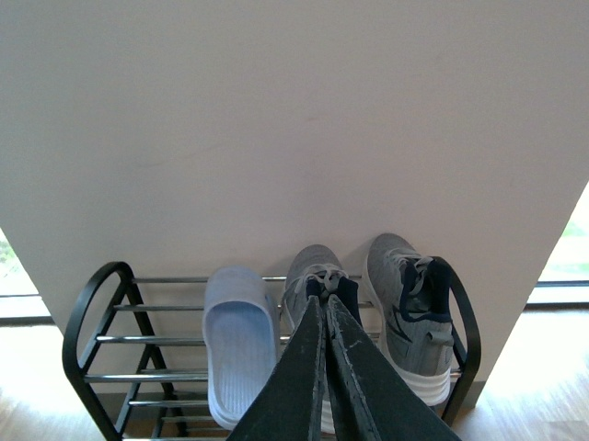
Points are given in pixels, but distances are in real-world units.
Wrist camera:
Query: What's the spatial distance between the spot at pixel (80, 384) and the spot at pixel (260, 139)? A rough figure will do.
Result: 38 cm
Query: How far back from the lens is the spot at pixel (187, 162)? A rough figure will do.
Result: 49 cm
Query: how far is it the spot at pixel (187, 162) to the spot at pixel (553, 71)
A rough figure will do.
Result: 47 cm
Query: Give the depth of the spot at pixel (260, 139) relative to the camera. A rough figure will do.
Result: 47 cm
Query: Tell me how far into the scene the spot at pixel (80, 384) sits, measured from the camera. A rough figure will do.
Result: 45 cm
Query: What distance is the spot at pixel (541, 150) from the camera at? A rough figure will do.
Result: 50 cm
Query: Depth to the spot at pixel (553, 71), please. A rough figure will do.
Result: 44 cm
